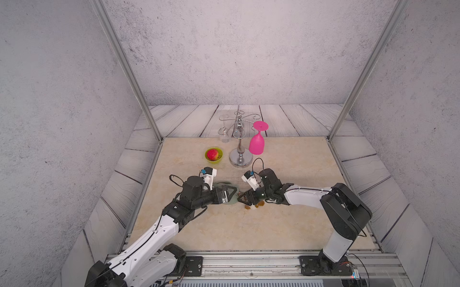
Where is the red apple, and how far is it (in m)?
(212, 154), 1.068 m
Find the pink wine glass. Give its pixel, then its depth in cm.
(256, 144), 95.1 cm
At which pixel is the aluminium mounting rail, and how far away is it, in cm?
(260, 268), 74.8 cm
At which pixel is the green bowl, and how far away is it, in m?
(220, 153), 1.099 m
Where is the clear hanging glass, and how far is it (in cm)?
(225, 136), 106.3 cm
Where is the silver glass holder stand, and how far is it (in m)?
(240, 157), 1.113 m
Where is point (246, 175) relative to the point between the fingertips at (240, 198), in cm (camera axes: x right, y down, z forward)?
2.7, -11.6, -4.8
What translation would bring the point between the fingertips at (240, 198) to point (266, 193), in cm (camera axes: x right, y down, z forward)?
10.8, -4.5, -10.0
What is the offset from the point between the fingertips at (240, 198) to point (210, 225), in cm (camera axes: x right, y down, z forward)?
-14.5, 12.5, -1.8
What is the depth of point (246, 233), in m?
0.84
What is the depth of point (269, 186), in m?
0.73
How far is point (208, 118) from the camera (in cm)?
114.8
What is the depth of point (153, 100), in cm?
105.2
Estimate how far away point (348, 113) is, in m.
1.08
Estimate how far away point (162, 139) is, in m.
1.27
